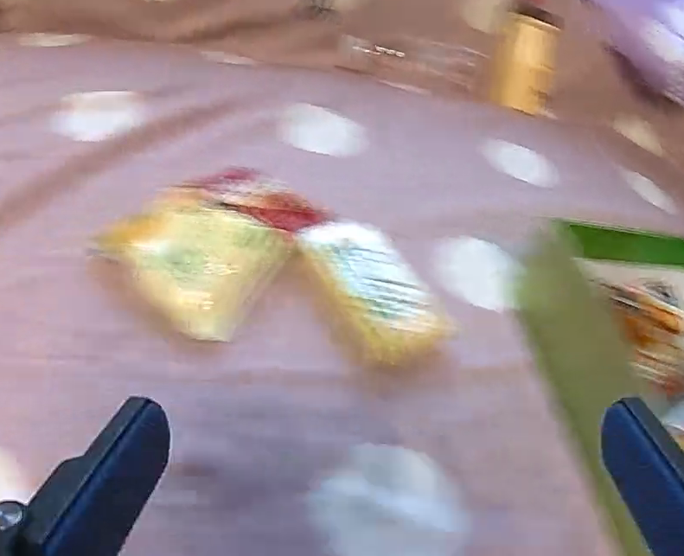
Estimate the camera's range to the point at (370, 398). 28.5 centimeters
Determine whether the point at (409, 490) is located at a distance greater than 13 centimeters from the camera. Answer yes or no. yes
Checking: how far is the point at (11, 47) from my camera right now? 43.6 centimeters
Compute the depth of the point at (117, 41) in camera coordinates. 50.6 centimeters
